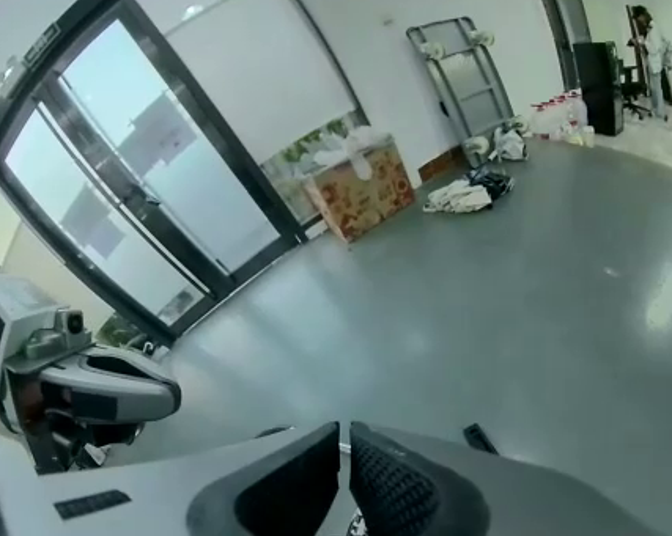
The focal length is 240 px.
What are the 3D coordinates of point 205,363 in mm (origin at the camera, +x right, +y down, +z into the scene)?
(-903, 628, 1429)

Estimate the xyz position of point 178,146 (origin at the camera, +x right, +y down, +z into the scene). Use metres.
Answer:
(-1.091, -0.880, 1.462)

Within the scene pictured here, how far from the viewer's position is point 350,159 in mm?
1415

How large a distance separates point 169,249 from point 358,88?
6.057 feet

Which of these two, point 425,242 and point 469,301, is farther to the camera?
point 425,242

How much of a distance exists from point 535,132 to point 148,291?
3695 mm

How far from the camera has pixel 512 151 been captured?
1458 millimetres

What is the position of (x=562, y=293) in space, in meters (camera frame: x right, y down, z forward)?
(0.799, 0.058, 0.643)

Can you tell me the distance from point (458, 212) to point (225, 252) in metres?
1.720

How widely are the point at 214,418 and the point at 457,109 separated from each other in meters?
2.488

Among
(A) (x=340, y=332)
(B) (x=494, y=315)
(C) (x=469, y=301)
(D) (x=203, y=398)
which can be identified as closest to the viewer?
(B) (x=494, y=315)

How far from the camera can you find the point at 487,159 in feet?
5.026

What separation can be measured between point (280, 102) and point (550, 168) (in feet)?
6.150

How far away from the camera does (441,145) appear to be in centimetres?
173.3

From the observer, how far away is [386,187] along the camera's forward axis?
61.63 inches

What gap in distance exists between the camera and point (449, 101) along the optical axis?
58.57 inches

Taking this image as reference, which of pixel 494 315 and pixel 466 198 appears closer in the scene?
pixel 494 315

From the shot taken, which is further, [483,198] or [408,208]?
[408,208]

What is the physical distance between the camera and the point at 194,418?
1065 millimetres

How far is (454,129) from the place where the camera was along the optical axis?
5.494ft

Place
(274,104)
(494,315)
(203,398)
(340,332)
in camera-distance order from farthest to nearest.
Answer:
(274,104)
(203,398)
(340,332)
(494,315)

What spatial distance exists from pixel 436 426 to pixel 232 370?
1124 millimetres

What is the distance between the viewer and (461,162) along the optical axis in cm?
177.4
